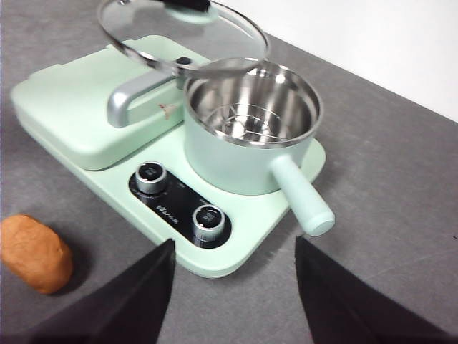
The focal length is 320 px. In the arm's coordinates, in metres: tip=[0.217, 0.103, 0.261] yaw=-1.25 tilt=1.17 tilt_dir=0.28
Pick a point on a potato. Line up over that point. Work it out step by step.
Potato: at (36, 254)
Going straight down, the gripper lands: below the picture
Error right in the picture ~ -0.172 m
Error up in the picture ~ 0.096 m
Picture right, in the arm's axes = (cos(yaw), sin(yaw)) = (cos(-1.25), sin(-1.25)) = (0.315, -0.949)
Picture up, in the arm's axes = (-sin(yaw), cos(yaw)) = (0.949, 0.315)
Move = error right * picture right + error up * picture up = -0.172 * (0.315, -0.949) + 0.096 * (0.949, 0.315) = (0.037, 0.193) m
Goal = tip + move = (0.217, 0.103) + (0.037, 0.193) = (0.254, 0.296) m
Length of the move = sqrt(0.037**2 + 0.193**2) = 0.197 m
Already lined up (within 0.02 m)? 0.197 >= 0.02, so no
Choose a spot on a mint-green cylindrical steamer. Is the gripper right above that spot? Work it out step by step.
Mint-green cylindrical steamer: at (252, 123)
Going straight down, the gripper lands: below the picture
Error right in the picture ~ 0.034 m
Error up in the picture ~ 0.271 m
Picture right, in the arm's axes = (cos(yaw), sin(yaw)) = (cos(-1.25), sin(-1.25)) = (0.315, -0.949)
Picture up, in the arm's axes = (-sin(yaw), cos(yaw)) = (0.949, 0.315)
Move = error right * picture right + error up * picture up = 0.034 * (0.315, -0.949) + 0.271 * (0.949, 0.315) = (0.268, 0.053) m
Goal = tip + move = (0.217, 0.103) + (0.268, 0.053) = (0.485, 0.156) m
Length of the move = sqrt(0.268**2 + 0.053**2) = 0.273 m
Lined up (within 0.02 m)? 0.273 >= 0.02, so no
